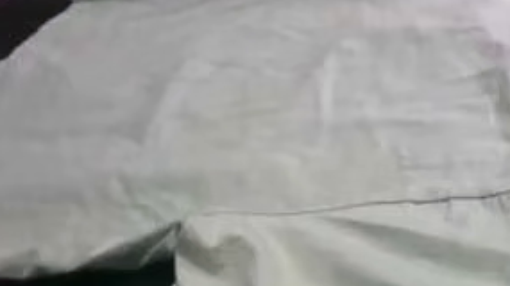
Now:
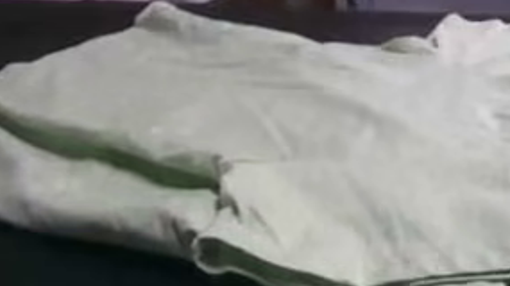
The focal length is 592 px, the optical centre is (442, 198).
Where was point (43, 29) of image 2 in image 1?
out of view
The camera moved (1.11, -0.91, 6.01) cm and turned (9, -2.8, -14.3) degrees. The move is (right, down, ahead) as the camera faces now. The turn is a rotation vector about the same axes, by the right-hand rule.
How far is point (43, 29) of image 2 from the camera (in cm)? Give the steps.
Match in image 1: out of view, so can't triangulate
Depth ≈ 67.1 cm
